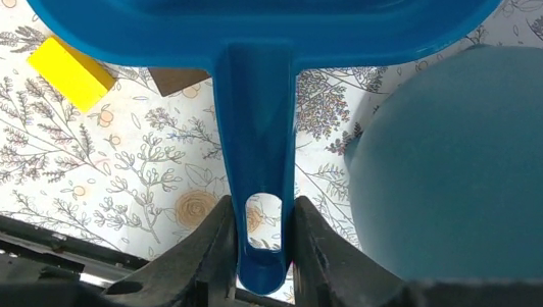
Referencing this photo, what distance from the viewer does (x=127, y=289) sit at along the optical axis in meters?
0.075

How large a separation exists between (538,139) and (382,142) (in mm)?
112

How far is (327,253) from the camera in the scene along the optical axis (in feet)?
0.306

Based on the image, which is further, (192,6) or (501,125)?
(501,125)

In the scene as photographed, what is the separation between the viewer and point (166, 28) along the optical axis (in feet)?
0.384

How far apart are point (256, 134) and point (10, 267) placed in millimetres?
355

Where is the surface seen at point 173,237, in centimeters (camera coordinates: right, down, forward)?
(-8.6, 7.3, 38.4)

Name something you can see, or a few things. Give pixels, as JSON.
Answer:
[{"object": "teal bucket", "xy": [535, 175]}]

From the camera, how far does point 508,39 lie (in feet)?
1.137

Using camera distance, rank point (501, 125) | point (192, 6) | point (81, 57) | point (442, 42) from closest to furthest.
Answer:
point (442, 42) < point (192, 6) < point (501, 125) < point (81, 57)

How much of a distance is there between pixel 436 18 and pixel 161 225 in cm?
31.8

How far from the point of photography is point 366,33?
0.111 metres

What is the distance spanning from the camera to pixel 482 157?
204 millimetres

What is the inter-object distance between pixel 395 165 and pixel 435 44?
16.8 cm

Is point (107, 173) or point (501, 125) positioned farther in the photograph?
point (107, 173)

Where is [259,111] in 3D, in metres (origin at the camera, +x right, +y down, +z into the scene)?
(-0.003, -0.011, 0.115)

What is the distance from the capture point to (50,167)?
0.345 m

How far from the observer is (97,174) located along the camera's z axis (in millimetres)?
352
